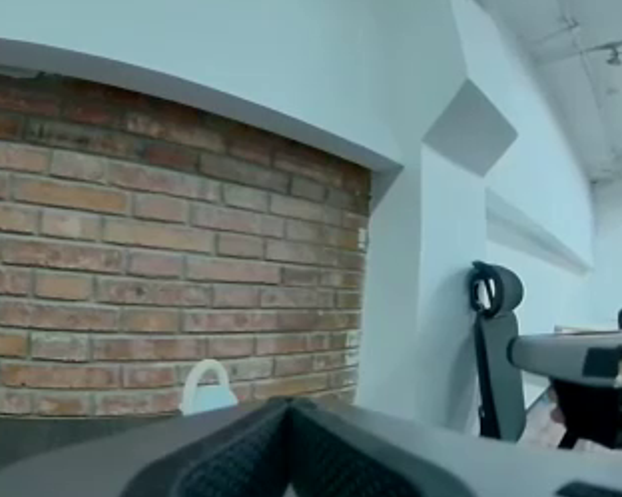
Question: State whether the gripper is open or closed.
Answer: It looks closed.

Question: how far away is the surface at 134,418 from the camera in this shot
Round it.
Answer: From the viewpoint of this photo, the surface at 134,418 is 51 cm away.

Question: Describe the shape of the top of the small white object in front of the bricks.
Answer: It is a curved arch, like a loop handle.

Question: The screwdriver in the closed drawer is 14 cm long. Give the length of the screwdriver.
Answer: The screwdriver is 14 cm long.

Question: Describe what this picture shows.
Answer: A room with pale walls and a recessed section of brick, seen past dark gripper parts at the bottom, with a black and grey chair-like object on the right.

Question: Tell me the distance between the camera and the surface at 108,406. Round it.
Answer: Seen from the camera, the surface at 108,406 lies at a depth of 49 cm.

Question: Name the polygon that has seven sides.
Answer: A heptagon

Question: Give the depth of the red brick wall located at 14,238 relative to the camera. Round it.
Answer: The depth of the red brick wall located at 14,238 is 40 cm.

